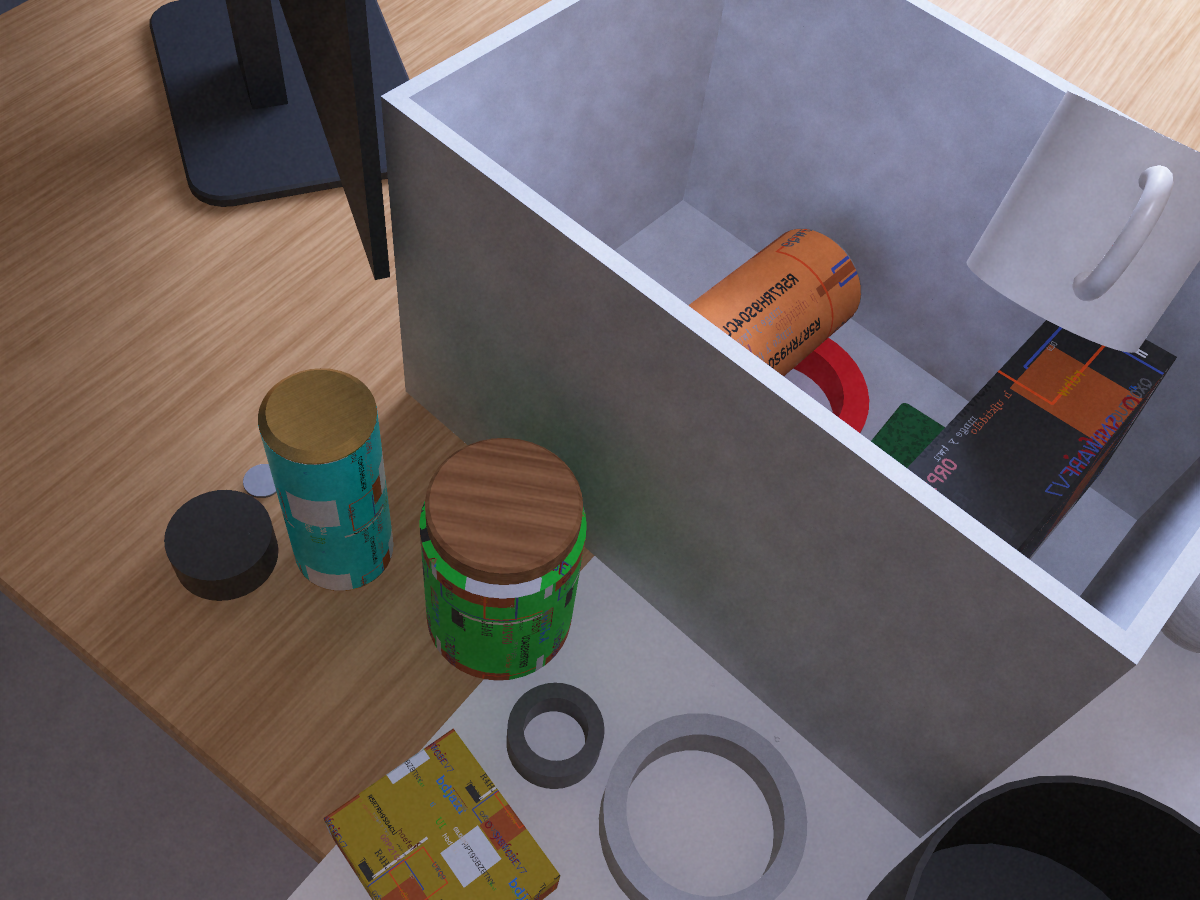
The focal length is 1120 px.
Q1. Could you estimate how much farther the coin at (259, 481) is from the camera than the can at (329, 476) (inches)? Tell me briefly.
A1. Approximately 5.1 inches.

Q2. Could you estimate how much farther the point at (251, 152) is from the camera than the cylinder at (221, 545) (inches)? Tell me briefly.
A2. Approximately 7.1 inches.

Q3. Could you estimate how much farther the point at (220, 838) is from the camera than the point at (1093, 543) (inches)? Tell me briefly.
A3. Approximately 25.6 inches.

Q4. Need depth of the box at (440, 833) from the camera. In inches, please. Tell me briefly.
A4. Somewhere near 20.1 inches.

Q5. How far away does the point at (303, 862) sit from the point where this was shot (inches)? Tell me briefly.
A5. Close to 51.4 inches.

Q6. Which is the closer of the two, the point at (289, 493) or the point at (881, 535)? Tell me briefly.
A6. The point at (881, 535) is closer to the camera.

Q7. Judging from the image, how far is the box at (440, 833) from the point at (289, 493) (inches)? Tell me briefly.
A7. About 6.7 inches apart.

